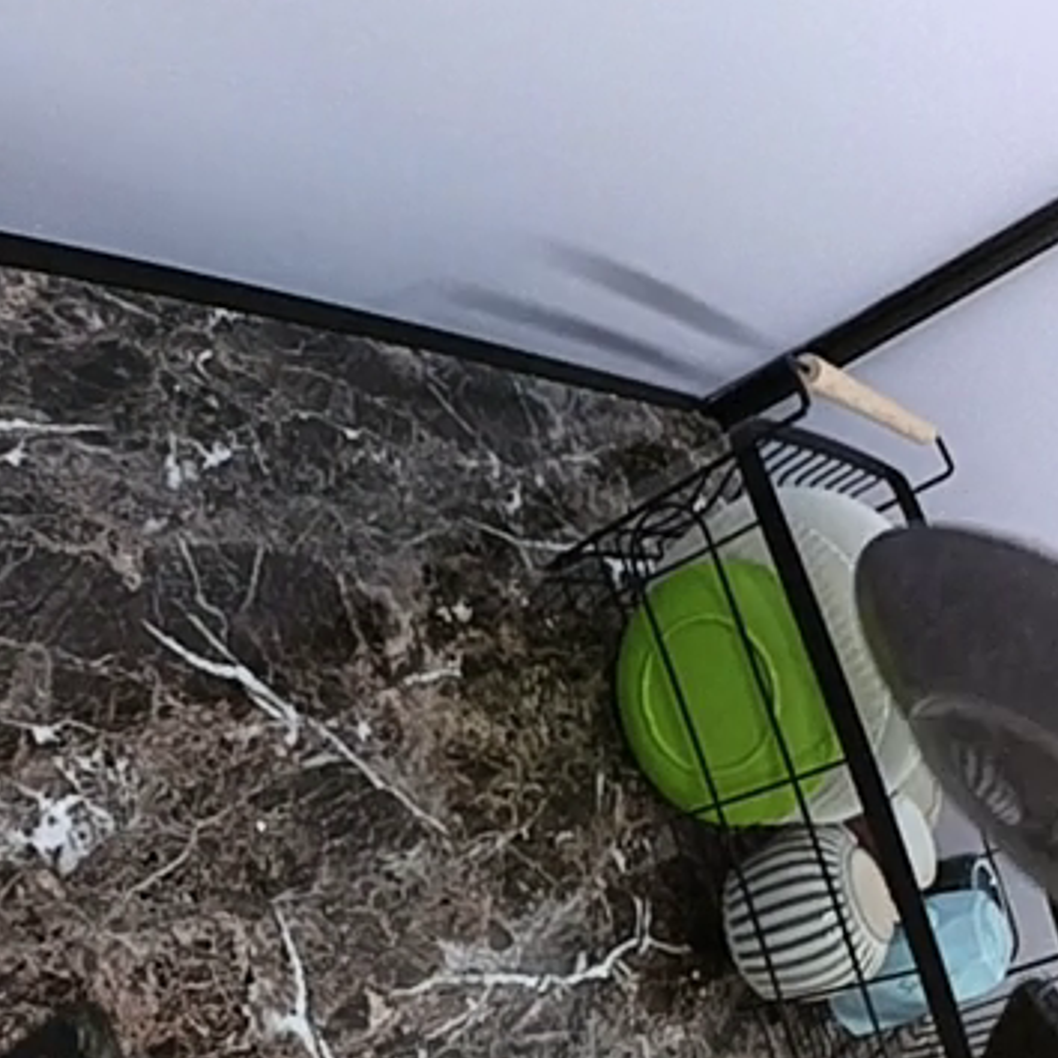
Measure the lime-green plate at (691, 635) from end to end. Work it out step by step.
True span ≈ 14.7 cm
Edge pixels: (672, 573), (764, 823)
Apparent span = √((764 - 672)² + (823 - 573)²) = 266 px
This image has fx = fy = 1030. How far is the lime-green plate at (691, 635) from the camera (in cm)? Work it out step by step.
Distance = focal length · true span / apparent span = 1030 · 14.7 / 266 = 56.9 cm
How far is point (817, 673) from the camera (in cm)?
49.7
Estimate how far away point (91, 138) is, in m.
0.393
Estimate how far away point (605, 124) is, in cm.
52.4
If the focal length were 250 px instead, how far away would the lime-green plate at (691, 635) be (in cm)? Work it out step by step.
Distance = focal length · true span / apparent span = 250 · 14.7 / 266 = 13.8 cm
